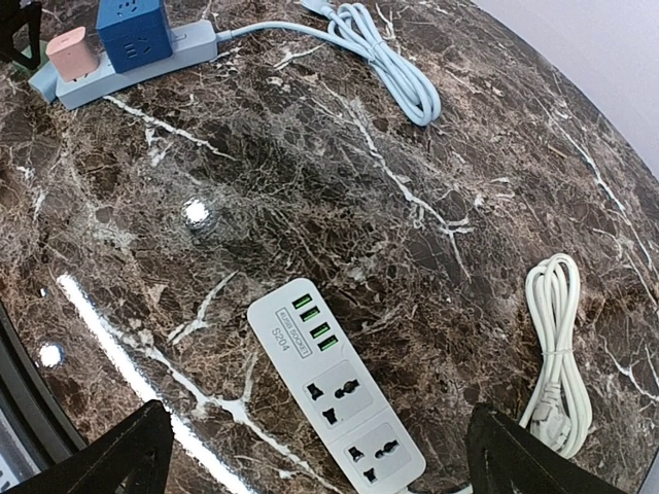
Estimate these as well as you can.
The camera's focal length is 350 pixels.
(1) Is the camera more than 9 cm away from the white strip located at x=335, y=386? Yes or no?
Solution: Yes
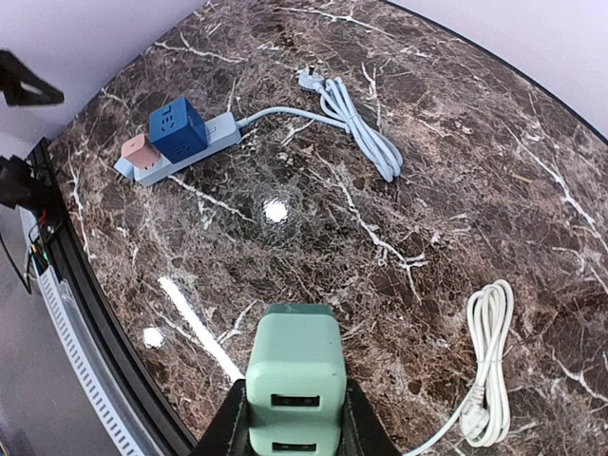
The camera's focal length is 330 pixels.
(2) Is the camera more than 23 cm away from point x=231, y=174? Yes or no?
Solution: Yes
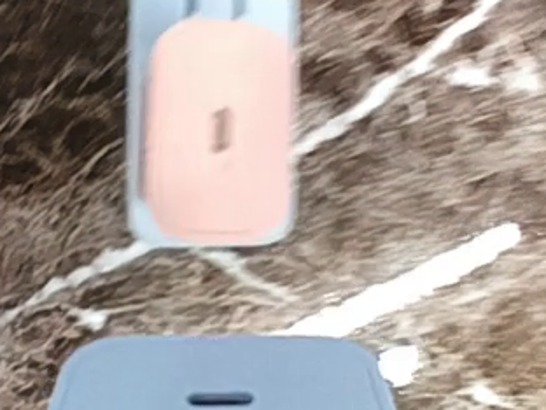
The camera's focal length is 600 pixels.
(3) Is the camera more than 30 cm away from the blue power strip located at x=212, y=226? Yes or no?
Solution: No
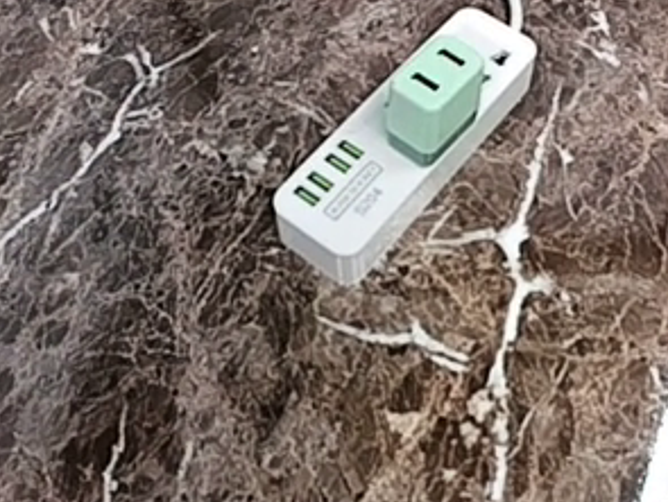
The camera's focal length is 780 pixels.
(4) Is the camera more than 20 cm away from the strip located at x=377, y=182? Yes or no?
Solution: Yes
